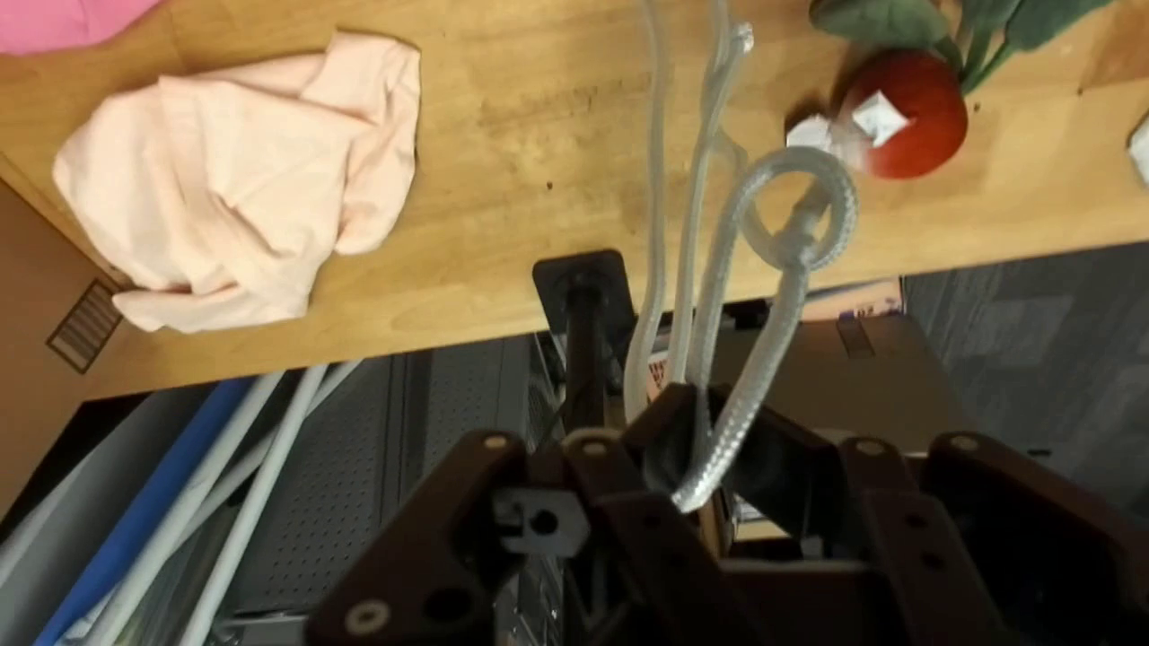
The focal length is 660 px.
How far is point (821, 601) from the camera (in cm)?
8.8
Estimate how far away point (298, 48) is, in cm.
42.5
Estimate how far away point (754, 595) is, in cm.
7.9
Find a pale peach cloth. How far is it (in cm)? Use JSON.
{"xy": [232, 184], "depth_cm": 43.9}
